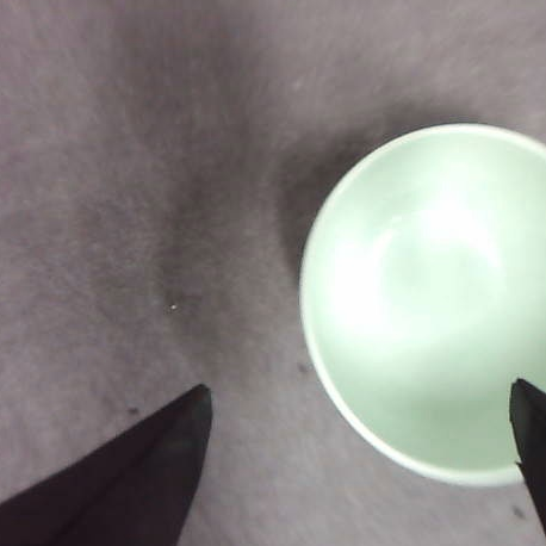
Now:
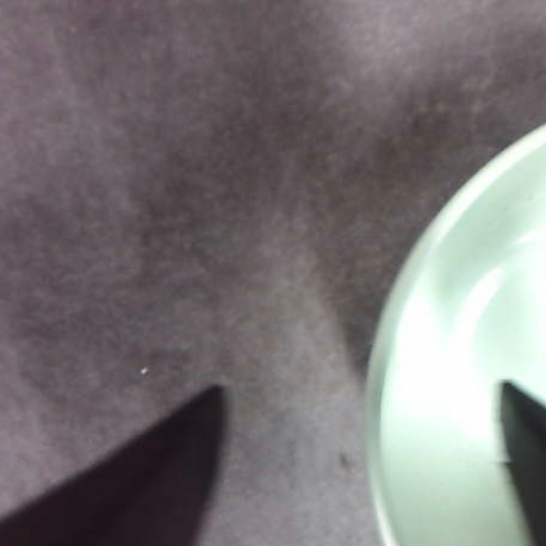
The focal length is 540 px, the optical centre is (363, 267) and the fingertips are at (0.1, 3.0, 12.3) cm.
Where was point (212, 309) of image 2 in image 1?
[216, 269]
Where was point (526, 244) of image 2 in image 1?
[406, 217]
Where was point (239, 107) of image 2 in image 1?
[232, 149]
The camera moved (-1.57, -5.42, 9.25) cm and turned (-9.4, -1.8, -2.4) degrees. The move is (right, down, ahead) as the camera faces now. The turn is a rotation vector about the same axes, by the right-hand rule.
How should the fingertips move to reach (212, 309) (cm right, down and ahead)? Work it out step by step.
Same point in image 1: (216, 269)
Lens distortion: small
With the camera's turn undone = (216, 269) rotated by (9.4, 1.8, 2.4) degrees = (234, 174)
Disparity in y = 174 − 309 = -135 px
Pixels from centre = 174 − 267 = -93 px
Depth = (focal length × move down − pixels from centre × move ahead) / disparity = (540 × (-5.42) − (-93) × 9.25) / (-135) = (-2926.8 − (-860.25)) / (-135) = -2066.55 / (-135) = 15.3 cm
Right of the camera = (x − centre x) × depth / focal length = (212 − 363) × 15.3 / 540 = -4.3 cm
Down from the camera = (y − centre y) × depth / focal length = (309 − 267) × 15.3 / 540 = 1.2 cm
From the fingertips = (right, down, depth) − fingertips = (-4.3, 1.2, 15.3) − (0.1, 3.0, 12.3) = (-4.4, -1.8, 3.0) cm
If I closed now, would that point be between the fingertips? no
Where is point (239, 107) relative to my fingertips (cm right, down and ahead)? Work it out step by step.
Same point in image 1: (232, 149)
Lens distortion: small
With the camera's turn undone = (232, 149) rotated by (9.4, 1.8, 2.4) degrees = (251, 48)
Disparity in y = 48 − 107 = -59 px
Pixels from centre = 48 − 267 = -219 px
Depth = (focal length × move down − pixels from centre × move ahead) / disparity = (540 × (-5.42) − (-219) × 9.25) / (-59) = (-2926.8 − (-2025.75)) / (-59) = -901.05 / (-59) = 15.3 cm
Right of the camera = (x − centre x) × depth / focal length = (239 − 363) × 15.3 / 540 = -3.5 cm
Down from the camera = (y − centre y) × depth / focal length = (107 − 267) × 15.3 / 540 = -4.5 cm
From the fingertips = (right, down, depth) − fingertips = (-3.5, -4.5, 15.3) − (0.1, 3.0, 12.3) = (-3.6, -7.5, 3.0) cm
If I closed now, would that point be between the fingertips? no
